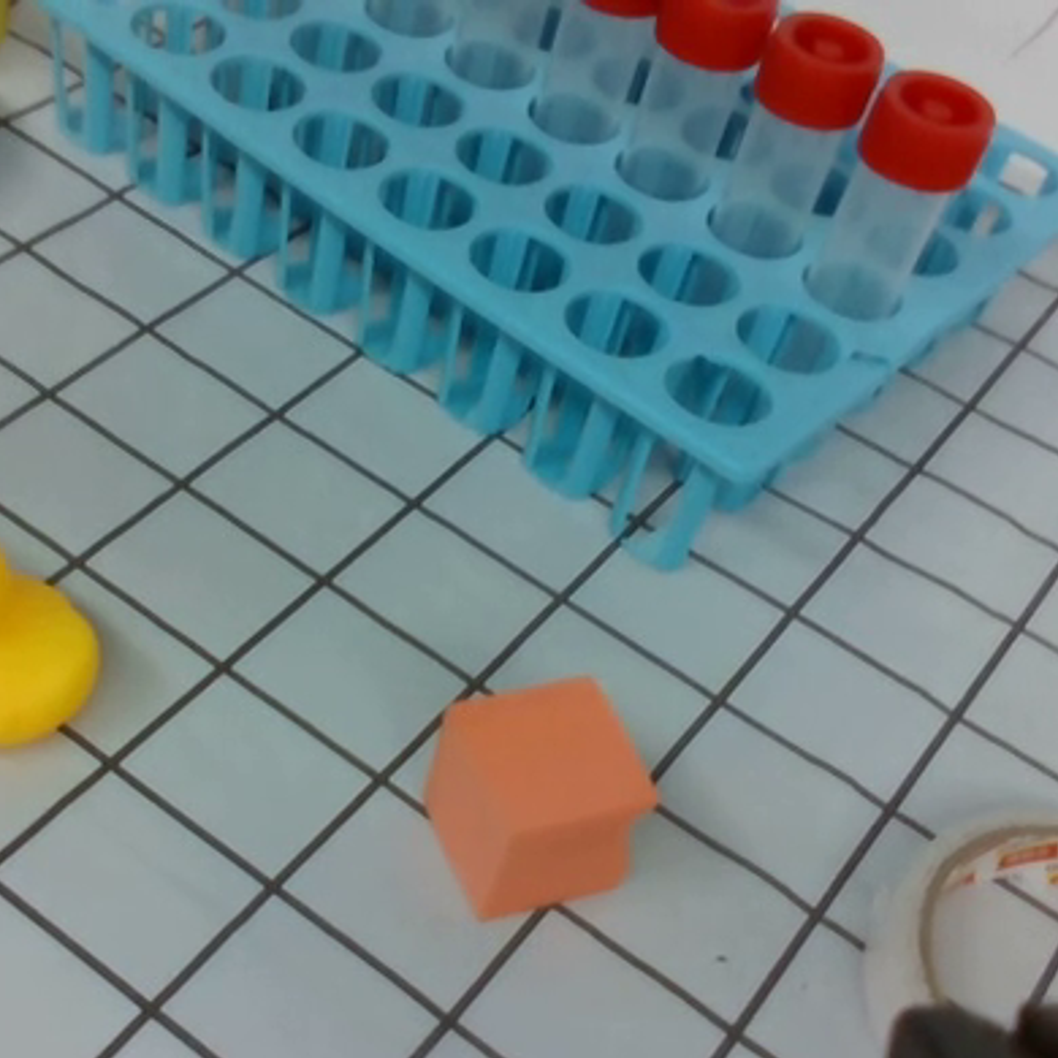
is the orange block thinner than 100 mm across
Yes.
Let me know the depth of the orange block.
341 mm.
